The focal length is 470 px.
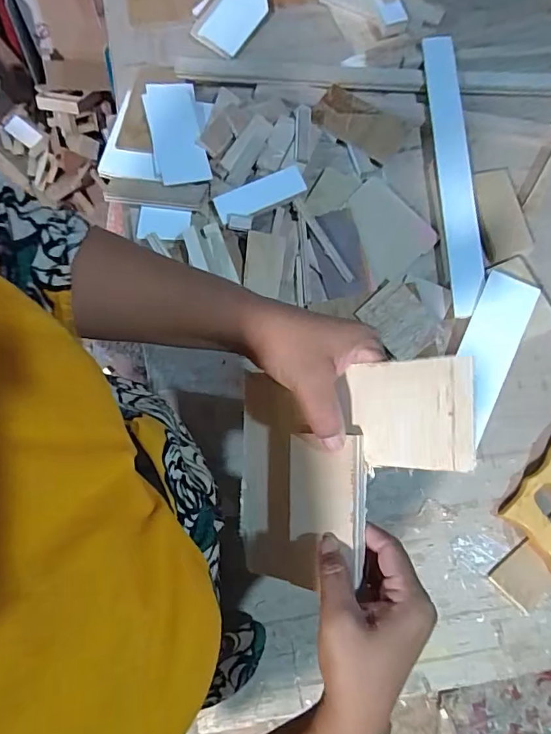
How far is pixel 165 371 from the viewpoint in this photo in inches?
23.18

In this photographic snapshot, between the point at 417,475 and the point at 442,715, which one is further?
the point at 442,715

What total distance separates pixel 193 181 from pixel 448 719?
44.36 inches

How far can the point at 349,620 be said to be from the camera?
262 millimetres

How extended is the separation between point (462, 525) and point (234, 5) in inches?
31.65

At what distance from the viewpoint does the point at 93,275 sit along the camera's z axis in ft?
1.132

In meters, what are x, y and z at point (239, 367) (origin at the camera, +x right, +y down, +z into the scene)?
(-0.044, 0.009, 0.583)

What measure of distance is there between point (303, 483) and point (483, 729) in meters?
0.964

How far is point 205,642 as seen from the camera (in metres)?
0.254

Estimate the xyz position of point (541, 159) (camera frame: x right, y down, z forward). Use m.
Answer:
(0.361, -0.270, 0.690)

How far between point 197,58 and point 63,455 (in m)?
0.691

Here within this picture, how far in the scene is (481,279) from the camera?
604mm

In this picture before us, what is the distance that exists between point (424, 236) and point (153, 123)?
1.299 ft

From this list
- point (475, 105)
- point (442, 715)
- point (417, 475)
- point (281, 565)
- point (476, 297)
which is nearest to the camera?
point (281, 565)

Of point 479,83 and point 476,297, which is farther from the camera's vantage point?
point 479,83

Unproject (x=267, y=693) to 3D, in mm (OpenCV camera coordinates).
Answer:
(-8, 351, 457)

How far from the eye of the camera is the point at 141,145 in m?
0.696

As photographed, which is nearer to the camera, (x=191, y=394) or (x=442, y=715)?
(x=191, y=394)

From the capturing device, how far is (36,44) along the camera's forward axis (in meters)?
1.345

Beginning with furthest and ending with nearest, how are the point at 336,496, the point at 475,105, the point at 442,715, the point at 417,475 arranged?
the point at 442,715 → the point at 475,105 → the point at 417,475 → the point at 336,496

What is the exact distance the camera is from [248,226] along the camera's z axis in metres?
0.641

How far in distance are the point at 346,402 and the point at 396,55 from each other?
63.6cm

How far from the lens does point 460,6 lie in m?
0.783
